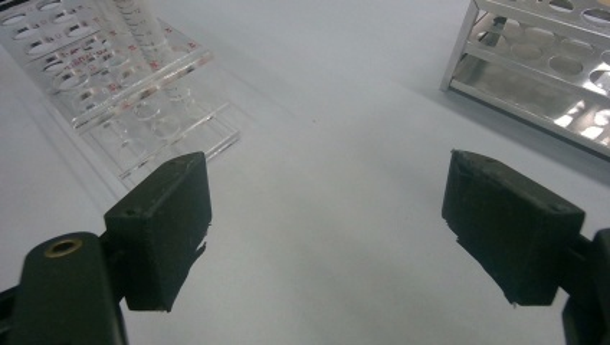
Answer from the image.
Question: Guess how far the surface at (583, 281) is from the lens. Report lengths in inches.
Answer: approximately 2.5 in

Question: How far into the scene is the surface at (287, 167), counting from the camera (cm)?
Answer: approximately 21.2 cm

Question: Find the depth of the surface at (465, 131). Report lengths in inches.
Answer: approximately 8.7 in

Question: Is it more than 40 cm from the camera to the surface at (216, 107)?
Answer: no

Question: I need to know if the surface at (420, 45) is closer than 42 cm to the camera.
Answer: yes

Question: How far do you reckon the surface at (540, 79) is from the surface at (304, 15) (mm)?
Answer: approximately 222 mm

